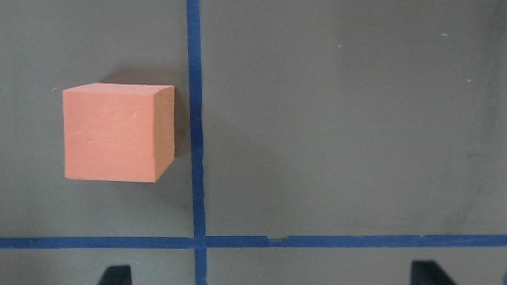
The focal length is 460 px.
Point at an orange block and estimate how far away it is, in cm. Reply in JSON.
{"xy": [117, 125], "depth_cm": 29.2}
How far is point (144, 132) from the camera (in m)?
0.292
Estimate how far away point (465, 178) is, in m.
0.344
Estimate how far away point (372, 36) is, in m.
0.332
